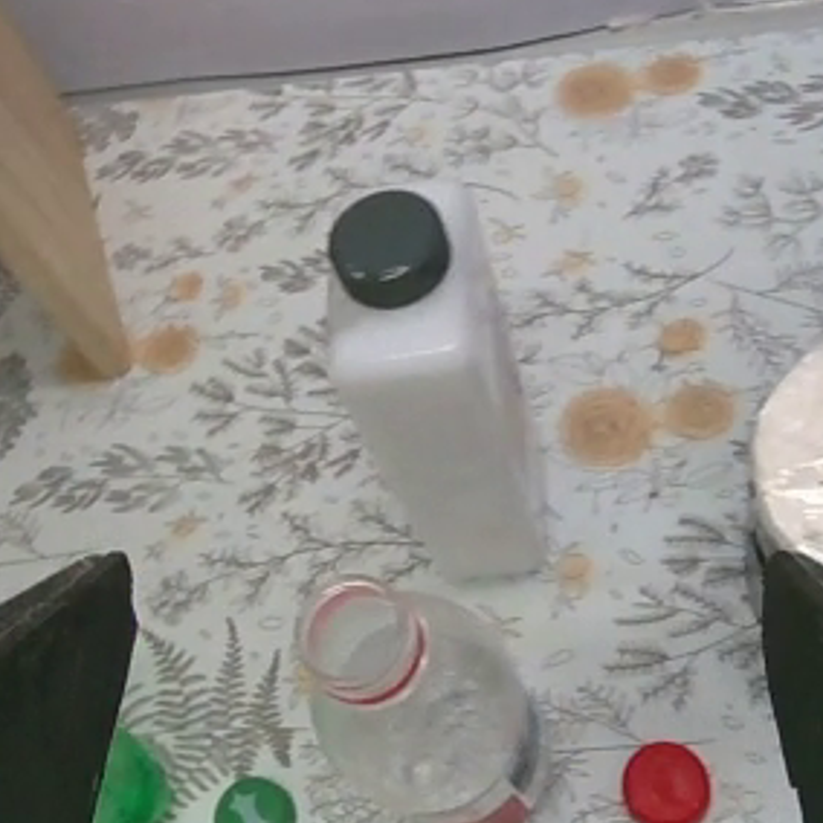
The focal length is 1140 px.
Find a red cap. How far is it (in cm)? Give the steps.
Location: (667, 789)
Edge pixels: (621, 789), (711, 789)
Size in the image = 711 − 621 = 90 px
Physical size ≈ 3.2 cm
Distance = focal length × physical size / size in the image = 1140 × 3.2 / 90 = 40.5 cm
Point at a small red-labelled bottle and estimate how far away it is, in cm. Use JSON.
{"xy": [421, 725], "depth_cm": 30.6}
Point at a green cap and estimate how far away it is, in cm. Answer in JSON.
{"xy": [256, 818], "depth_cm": 42.7}
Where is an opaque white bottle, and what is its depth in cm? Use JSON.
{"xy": [433, 378], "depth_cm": 33.7}
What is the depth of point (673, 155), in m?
0.561
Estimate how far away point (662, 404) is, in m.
0.494
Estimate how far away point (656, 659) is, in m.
0.439
